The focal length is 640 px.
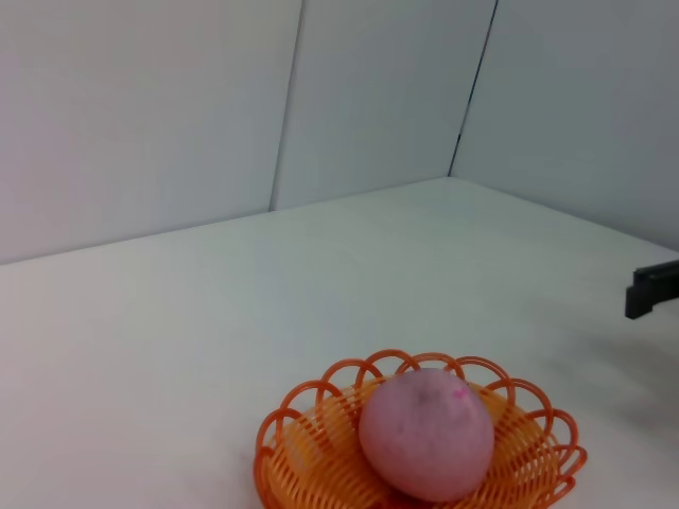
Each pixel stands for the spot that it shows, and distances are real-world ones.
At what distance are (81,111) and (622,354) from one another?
0.438 m

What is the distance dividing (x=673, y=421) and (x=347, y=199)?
0.419 metres

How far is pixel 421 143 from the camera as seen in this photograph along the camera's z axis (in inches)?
32.62

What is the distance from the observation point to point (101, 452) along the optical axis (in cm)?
30.8

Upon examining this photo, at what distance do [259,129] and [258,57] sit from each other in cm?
6.6

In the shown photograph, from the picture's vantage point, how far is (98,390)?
34.9cm

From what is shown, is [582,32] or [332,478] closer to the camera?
[332,478]

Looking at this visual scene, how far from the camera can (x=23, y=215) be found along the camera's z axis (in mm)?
458

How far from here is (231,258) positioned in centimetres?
53.8

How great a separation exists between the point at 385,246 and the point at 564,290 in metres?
0.170

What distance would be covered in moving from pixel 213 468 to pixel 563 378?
25.9cm

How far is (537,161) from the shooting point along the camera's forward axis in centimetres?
85.7

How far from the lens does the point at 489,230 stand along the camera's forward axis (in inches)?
28.87

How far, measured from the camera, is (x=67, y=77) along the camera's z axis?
1.441 feet

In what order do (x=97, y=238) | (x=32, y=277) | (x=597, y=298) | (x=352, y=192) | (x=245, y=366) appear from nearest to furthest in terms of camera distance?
(x=245, y=366)
(x=32, y=277)
(x=97, y=238)
(x=597, y=298)
(x=352, y=192)

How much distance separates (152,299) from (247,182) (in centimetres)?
19.8

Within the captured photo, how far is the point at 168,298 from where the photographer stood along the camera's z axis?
45.6cm

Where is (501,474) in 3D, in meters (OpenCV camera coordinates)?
(0.084, 0.108, 0.324)

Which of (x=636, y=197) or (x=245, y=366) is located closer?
(x=245, y=366)

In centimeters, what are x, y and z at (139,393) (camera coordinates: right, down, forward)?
(-10.4, 7.4, 35.3)

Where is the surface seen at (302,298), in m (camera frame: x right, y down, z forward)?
(-0.022, 0.031, 0.493)

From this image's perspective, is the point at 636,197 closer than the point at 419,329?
No

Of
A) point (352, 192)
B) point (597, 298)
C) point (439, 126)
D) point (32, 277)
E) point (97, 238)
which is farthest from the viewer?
point (439, 126)
